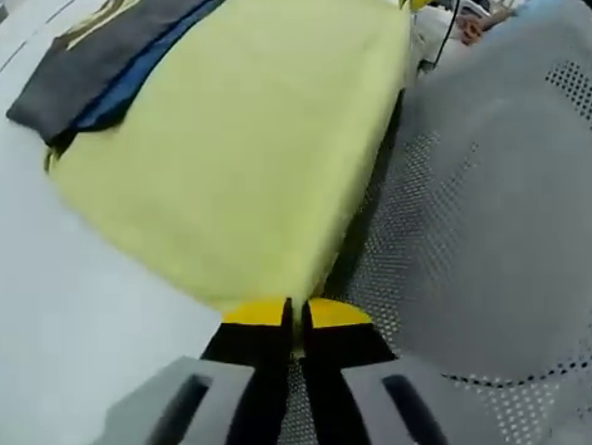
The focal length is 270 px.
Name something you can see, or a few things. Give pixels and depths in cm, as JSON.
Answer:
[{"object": "yellow garment", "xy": [245, 130], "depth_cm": 15.5}, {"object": "dark folded garments", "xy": [118, 42], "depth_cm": 17.0}]

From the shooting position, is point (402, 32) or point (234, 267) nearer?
point (234, 267)

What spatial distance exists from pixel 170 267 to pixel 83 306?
0.068m

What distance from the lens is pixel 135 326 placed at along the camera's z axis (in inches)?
4.64

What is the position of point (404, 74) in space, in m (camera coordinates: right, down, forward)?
(0.093, -0.121, 0.185)

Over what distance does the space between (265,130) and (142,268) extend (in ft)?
0.360

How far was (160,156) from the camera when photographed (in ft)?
0.474

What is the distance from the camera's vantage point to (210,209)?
13.9cm

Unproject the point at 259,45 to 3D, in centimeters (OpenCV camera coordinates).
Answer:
(-3.0, -14.2, 18.0)

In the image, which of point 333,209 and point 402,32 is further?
point 402,32

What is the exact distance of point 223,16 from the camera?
0.626 ft

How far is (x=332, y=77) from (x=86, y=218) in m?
0.198

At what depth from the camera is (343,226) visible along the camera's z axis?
0.139 meters

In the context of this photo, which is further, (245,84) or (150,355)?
(245,84)

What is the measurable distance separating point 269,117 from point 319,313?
121 mm

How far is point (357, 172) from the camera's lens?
0.147 m

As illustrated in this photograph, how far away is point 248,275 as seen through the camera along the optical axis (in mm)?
130

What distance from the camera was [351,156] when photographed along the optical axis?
0.491ft
